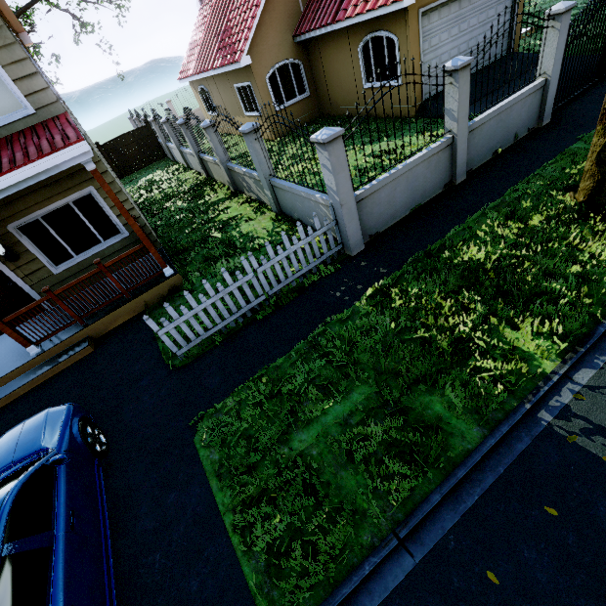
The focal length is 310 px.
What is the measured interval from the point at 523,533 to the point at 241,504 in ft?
9.77

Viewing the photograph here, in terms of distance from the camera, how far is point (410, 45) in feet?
33.1

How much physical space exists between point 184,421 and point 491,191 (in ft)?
25.3

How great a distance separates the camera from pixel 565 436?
135 inches

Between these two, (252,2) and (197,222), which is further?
(252,2)

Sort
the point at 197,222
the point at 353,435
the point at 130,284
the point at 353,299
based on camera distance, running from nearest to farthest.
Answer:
the point at 353,435
the point at 353,299
the point at 130,284
the point at 197,222

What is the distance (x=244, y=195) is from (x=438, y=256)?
291 inches

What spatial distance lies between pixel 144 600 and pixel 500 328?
216 inches

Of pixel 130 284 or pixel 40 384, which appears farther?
pixel 130 284

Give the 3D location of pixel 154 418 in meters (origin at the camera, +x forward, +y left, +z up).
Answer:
(5.13, 2.42, -1.89)

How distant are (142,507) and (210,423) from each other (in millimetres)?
1282

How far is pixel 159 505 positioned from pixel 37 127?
7518 millimetres

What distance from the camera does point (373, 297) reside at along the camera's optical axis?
18.5ft

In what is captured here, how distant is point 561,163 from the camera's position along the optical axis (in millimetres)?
6815

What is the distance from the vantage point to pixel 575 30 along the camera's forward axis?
7613 mm

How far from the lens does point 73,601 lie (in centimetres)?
292

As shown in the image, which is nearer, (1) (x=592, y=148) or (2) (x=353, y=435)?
(2) (x=353, y=435)

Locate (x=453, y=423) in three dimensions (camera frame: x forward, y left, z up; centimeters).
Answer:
(385, -184, -148)

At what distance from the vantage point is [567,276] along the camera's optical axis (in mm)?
4820

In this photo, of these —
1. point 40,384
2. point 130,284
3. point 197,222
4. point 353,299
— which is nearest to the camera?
point 353,299

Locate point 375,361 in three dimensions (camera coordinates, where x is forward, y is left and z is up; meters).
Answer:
(4.72, -1.10, -0.88)

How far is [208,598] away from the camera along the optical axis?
331 cm

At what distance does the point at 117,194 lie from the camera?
25.7ft
